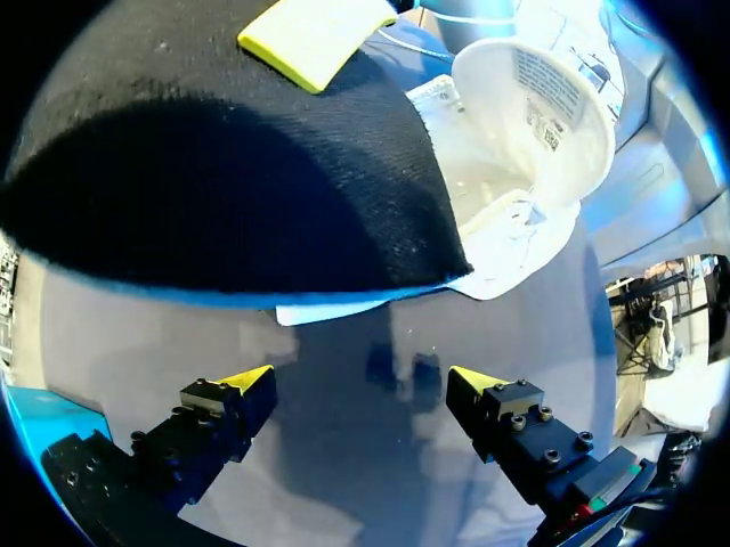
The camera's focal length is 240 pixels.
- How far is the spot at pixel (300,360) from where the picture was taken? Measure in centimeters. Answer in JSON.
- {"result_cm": 15.8}
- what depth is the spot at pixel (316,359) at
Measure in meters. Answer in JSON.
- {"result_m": 0.160}
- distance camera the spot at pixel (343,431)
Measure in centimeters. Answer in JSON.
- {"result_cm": 14.7}
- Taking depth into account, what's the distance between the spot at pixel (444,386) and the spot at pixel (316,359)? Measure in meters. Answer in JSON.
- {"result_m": 0.096}
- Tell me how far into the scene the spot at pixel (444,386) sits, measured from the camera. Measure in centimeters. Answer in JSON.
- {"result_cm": 16.0}
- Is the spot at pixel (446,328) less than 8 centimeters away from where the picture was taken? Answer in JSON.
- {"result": false}
